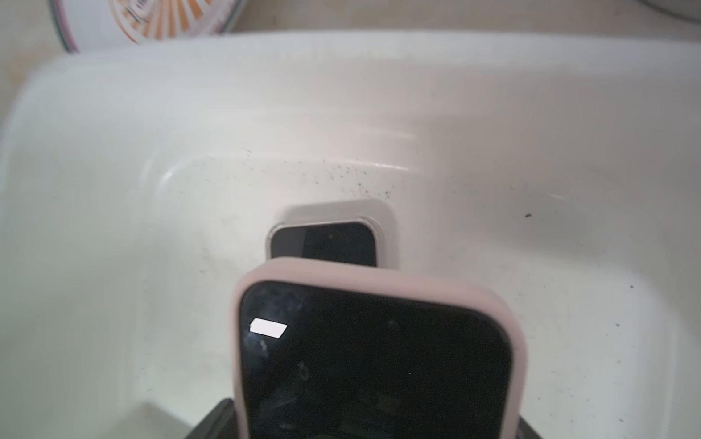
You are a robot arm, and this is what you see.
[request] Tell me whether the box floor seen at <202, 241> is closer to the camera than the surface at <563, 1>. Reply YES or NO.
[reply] NO
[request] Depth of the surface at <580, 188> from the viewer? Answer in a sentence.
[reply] The distance between the lens and the surface at <580, 188> is 0.14 meters.
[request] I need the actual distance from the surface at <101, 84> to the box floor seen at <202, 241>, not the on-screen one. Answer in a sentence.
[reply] Measured in 3D, the distance from the surface at <101, 84> to the box floor seen at <202, 241> is 0.10 meters.
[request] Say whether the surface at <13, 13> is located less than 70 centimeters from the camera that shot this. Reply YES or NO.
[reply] YES
